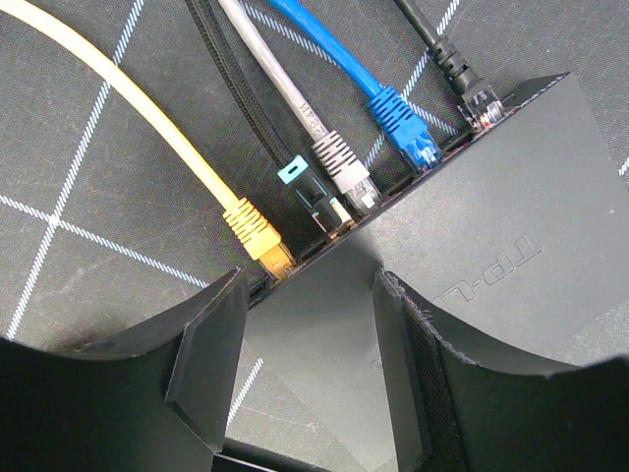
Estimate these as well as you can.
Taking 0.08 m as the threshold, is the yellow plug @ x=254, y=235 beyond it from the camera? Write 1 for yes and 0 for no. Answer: 1
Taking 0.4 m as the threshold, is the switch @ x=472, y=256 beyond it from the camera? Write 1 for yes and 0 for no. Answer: 0
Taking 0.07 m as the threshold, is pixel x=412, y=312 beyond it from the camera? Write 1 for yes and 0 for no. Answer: 1
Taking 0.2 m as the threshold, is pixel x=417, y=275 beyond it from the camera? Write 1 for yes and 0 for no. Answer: 0
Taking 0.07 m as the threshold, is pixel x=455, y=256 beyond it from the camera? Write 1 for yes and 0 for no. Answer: 1
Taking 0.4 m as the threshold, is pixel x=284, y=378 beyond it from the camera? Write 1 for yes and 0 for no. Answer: 0
